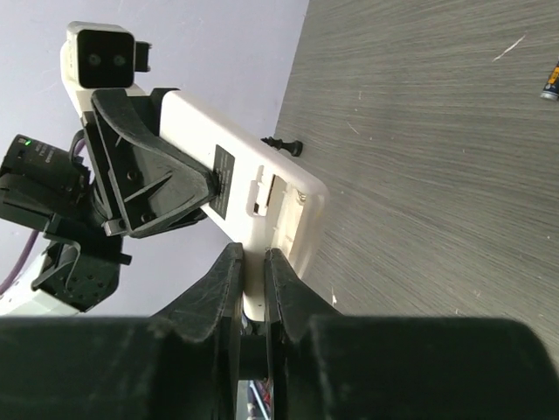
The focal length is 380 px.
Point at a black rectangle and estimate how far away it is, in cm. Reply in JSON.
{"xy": [223, 157], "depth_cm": 18.9}
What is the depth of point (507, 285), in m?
0.26
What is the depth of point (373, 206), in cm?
40.4
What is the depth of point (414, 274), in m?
0.34
